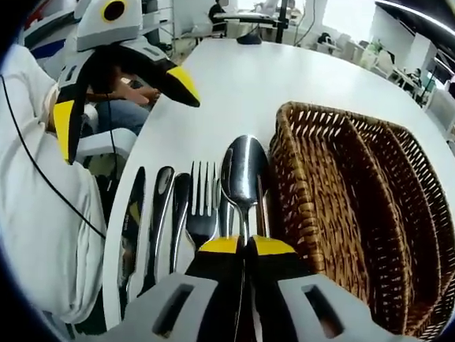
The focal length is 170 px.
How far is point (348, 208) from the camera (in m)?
0.136
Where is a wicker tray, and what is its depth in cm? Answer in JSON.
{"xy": [337, 199], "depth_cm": 14.3}
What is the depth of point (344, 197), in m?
0.143
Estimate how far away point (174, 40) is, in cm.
235.2
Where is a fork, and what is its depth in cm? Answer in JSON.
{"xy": [201, 223], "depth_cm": 12.6}
